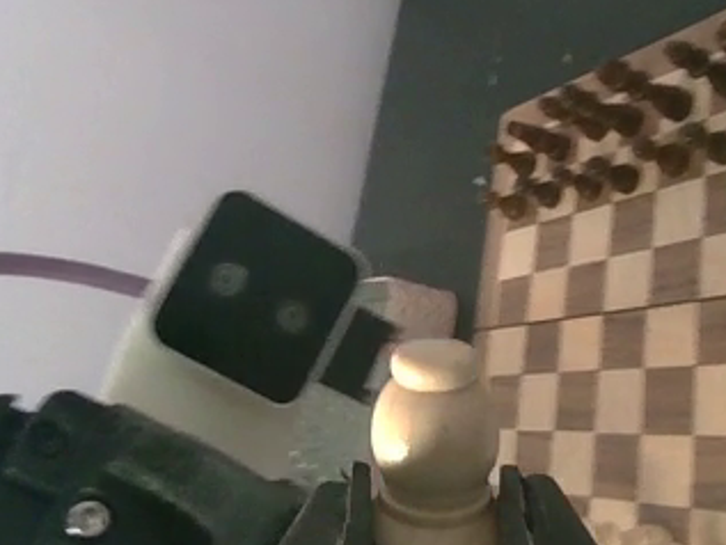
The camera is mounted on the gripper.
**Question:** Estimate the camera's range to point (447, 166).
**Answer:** Approximately 67.5 centimetres.

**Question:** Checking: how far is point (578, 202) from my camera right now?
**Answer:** Approximately 47.9 centimetres.

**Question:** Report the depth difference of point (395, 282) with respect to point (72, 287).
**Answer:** Approximately -16.3 centimetres.

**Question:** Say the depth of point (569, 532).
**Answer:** Approximately 7.7 centimetres.

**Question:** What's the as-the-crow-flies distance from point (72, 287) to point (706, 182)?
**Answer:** Approximately 54.0 centimetres.

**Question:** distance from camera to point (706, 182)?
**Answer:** Approximately 39.9 centimetres.

